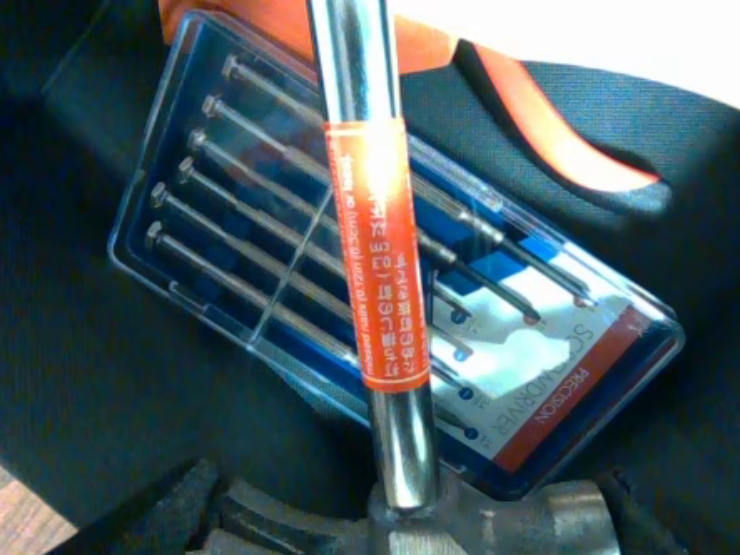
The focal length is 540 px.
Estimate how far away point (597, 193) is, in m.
0.133
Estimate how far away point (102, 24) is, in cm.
13.8
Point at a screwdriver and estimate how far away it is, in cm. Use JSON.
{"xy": [234, 69], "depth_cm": 11.9}
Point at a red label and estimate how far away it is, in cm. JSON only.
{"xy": [368, 142], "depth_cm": 6.8}
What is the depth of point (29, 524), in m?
0.184
